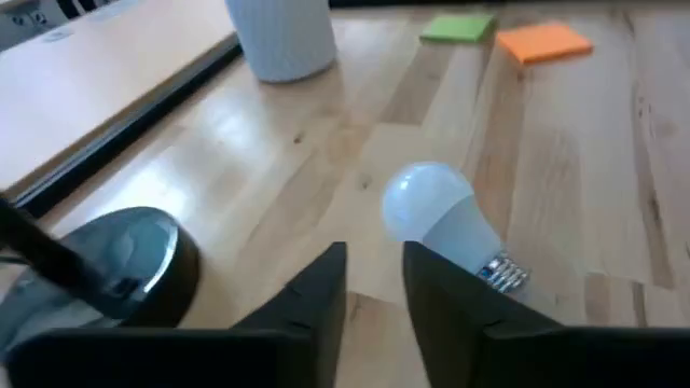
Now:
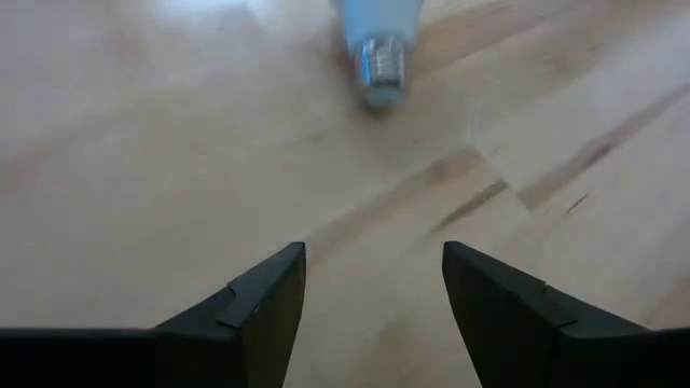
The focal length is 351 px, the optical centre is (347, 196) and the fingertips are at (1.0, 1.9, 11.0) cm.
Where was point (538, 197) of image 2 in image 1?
[666, 275]
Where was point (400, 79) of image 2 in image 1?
[523, 278]
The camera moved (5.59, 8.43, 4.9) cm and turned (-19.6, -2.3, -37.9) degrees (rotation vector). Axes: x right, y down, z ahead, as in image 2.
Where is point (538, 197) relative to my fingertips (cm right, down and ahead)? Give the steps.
In image 1: (666, 275)
Lens distortion: small
Without the rotation = (666, 275) rotated by (19.6, 2.3, 37.9) degrees = (584, 332)
Parallax in y = 332 - 197 = 135 px
Pixels from centre = 332 - 196 = 136 px
Depth = (focal length * move down - pixels from centre * move ahead) / parallax = (351 * 8.43 - 136 * 4.9) / 135 = (2958.93 - 666.4) / 135 = 2292.53 / 135 = 17.0 cm
Right of the camera ~ 9.4 cm
Down from the camera ~ 0.0 cm
From the fingertips = (right, down, depth) - fingertips = (9.4, 0.0, 17.0) - (1.0, 1.9, 11.0) = (8.4, -1.9, 6.0) cm
Between the fingers? no
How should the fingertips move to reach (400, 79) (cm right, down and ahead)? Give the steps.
In image 1: (523, 278)
Lens distortion: small
Without the rotation = (523, 278) rotated by (19.6, 2.3, 37.9) degrees = (481, 255)
Parallax in y = 255 - 79 = 176 px
Pixels from centre = 255 - 196 = 59 px
Depth = (focal length * move down - pixels from centre * move ahead) / parallax = (351 * 8.43 - 59 * 4.9) / 176 = (2958.93 - 289.1) / 176 = 2669.83 / 176 = 15.2 cm
Right of the camera = (x - centre x) * depth / focal length = (400 - 347) * 15.2 / 351 = 2.3 cm
Down from the camera = (y - centre y) * depth / focal length = (79 - 196) * 15.2 / 351 = -5.1 cm
From the fingertips = (right, down, depth) - fingertips = (2.3, -5.1, 15.2) - (1.0, 1.9, 11.0) = (1.3, -7.0, 4.2) cm
Between the fingers? no
